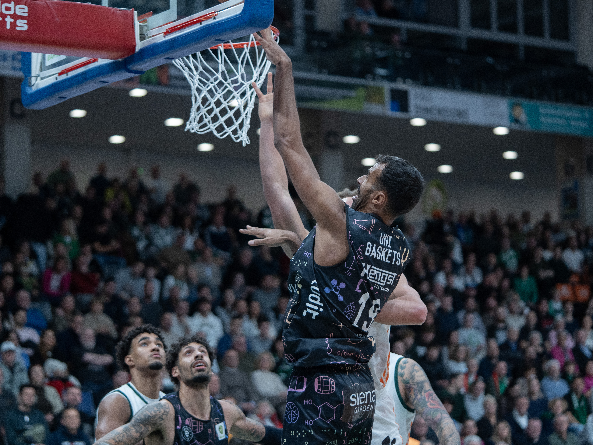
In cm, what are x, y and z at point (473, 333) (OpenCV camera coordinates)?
(296, 185, 1552)

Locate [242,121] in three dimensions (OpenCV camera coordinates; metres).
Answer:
(-0.36, -0.67, 6.23)

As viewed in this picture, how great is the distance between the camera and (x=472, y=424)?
12.3m

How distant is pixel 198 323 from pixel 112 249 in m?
2.56

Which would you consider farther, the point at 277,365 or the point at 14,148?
the point at 14,148

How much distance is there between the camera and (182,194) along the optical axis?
60.8ft

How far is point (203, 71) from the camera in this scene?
20.3 ft

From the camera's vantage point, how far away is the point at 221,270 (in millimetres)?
15750

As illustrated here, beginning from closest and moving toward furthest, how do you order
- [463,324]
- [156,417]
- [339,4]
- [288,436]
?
1. [288,436]
2. [156,417]
3. [463,324]
4. [339,4]

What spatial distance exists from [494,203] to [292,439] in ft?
78.6

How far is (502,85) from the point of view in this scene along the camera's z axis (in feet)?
66.2

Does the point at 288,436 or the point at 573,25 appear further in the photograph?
the point at 573,25

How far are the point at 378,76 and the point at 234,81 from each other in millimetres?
12400

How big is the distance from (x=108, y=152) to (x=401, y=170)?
61.6 feet

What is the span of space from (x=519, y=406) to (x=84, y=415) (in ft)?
20.8

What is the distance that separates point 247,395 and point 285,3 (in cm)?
1030

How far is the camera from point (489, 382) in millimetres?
14299

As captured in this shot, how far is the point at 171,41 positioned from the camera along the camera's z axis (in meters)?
5.16

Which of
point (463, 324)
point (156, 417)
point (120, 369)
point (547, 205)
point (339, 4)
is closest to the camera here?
point (156, 417)

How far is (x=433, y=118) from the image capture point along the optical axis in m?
19.1

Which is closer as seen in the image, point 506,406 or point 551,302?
point 506,406

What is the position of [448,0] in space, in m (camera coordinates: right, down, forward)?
(3.62, -5.31, 22.21)

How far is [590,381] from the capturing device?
15.6 m
